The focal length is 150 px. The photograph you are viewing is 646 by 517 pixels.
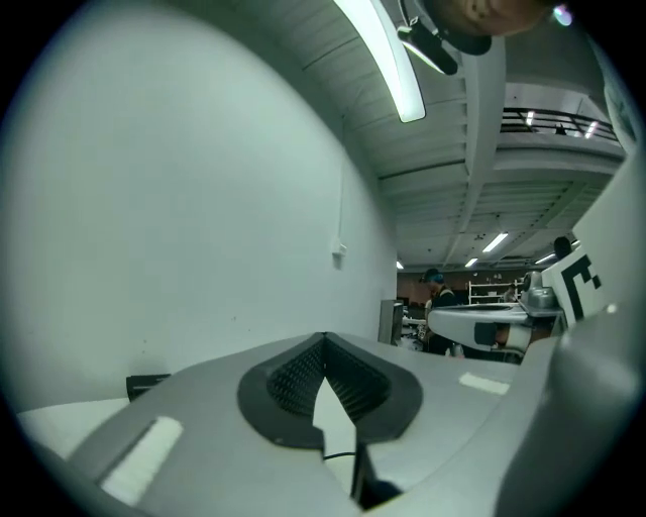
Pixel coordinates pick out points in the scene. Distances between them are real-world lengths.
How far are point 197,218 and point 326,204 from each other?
2.131 ft

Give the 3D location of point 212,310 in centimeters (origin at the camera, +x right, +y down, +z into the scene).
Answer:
(-30.5, 15.2, 35.0)

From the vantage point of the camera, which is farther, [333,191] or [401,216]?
[401,216]

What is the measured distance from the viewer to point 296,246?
2.077 ft

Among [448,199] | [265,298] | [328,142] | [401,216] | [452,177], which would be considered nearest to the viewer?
[265,298]

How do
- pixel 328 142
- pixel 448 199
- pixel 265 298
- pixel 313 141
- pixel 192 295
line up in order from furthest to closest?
pixel 448 199
pixel 328 142
pixel 313 141
pixel 265 298
pixel 192 295

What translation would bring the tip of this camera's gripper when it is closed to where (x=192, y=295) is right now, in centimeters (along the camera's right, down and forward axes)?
(-34.4, 4.9, 20.1)

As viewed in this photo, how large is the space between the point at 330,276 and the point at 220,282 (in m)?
0.56

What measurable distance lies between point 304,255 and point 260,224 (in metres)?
0.24

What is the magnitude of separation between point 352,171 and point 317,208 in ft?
2.33

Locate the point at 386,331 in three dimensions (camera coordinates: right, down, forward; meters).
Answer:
(0.703, 0.844, 1.495)

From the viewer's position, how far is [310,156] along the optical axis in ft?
2.41

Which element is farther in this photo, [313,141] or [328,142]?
[328,142]

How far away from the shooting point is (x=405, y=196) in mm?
2177

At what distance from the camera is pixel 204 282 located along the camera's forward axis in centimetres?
34.1

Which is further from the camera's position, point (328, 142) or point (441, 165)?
point (441, 165)

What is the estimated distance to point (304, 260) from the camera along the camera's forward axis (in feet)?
2.20

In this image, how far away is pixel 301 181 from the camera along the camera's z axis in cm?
67.3

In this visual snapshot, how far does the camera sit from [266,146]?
0.51 metres

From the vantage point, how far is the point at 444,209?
221.5 centimetres

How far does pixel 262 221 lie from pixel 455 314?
54.9 cm

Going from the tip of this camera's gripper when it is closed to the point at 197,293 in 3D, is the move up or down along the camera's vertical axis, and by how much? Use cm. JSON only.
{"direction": "down", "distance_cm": 4.6}

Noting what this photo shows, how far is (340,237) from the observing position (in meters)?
0.94

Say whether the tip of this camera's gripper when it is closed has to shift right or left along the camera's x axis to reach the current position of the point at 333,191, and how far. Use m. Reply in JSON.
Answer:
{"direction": "right", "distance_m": 0.061}

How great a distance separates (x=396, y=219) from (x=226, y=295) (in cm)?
314.1

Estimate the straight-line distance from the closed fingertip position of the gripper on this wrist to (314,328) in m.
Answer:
0.66

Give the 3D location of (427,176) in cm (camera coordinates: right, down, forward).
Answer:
(133.1, -101.1, 155.9)
